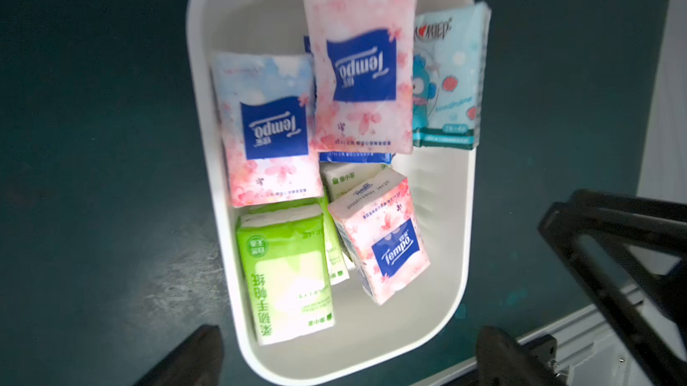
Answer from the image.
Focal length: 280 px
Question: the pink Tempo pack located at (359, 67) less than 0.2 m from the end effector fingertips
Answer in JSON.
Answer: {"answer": true}

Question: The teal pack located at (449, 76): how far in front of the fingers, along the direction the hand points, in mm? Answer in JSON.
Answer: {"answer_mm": 97}

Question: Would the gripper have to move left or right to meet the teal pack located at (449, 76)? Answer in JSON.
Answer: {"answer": "right"}

